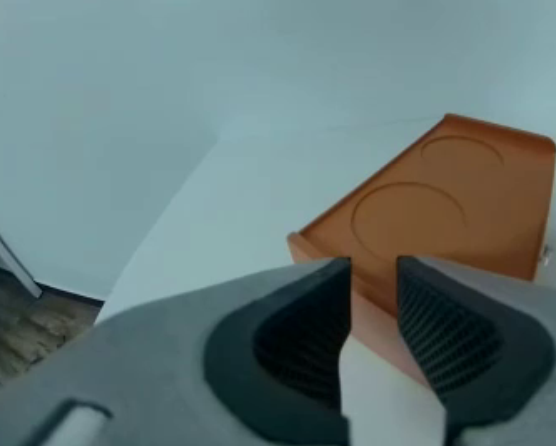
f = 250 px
* **viewer distance to the point at column 371, row 96:** 39.6 centimetres
* **the point at column 324, row 164 to the point at column 232, row 171 straight line:** 14.9 centimetres
* **estimated depth of the point at column 232, row 171:** 42.0 centimetres
* **true distance the point at column 359, row 147 to the point at column 371, row 96:** 11.5 centimetres
